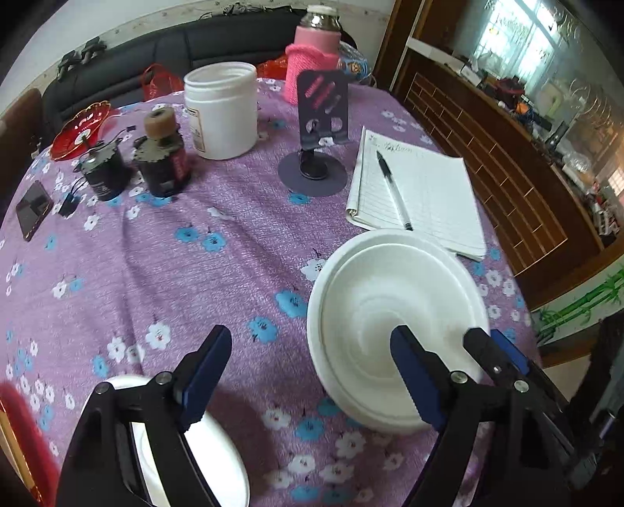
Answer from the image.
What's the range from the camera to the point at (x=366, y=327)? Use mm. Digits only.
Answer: 196
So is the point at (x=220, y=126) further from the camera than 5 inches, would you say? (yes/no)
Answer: yes
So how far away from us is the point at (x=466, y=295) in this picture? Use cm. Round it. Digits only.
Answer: 17
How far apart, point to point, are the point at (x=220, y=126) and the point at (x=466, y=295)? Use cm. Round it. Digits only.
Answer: 29
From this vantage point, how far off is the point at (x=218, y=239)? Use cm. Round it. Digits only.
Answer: 21
